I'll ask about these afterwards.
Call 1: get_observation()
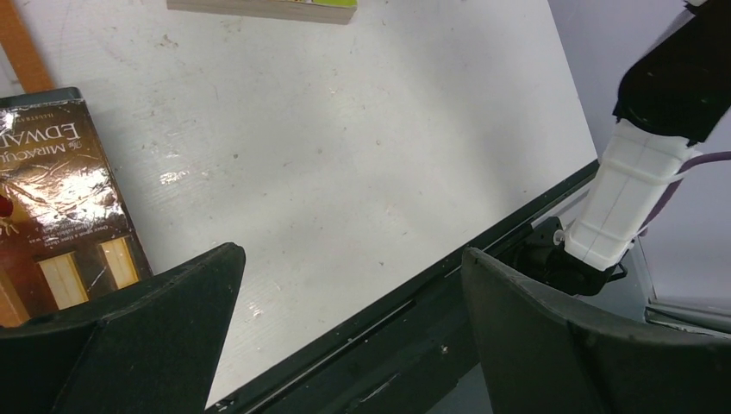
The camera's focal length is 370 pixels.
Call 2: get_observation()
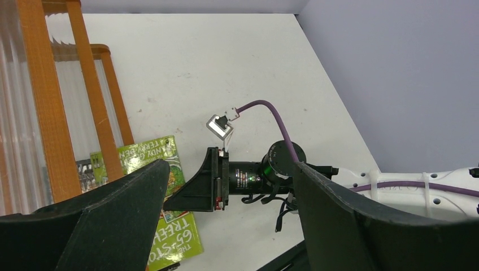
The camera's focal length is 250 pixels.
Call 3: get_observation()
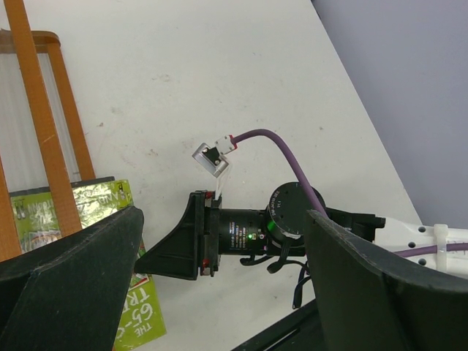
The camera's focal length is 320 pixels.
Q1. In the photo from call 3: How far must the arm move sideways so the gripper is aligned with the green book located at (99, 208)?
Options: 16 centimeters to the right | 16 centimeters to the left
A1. 16 centimeters to the left

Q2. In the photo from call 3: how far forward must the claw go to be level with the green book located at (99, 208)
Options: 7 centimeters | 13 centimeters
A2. 13 centimeters

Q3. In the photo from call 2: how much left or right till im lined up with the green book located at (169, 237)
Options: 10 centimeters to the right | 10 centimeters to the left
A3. 10 centimeters to the left

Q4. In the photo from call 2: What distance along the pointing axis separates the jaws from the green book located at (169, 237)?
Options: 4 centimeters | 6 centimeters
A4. 4 centimeters

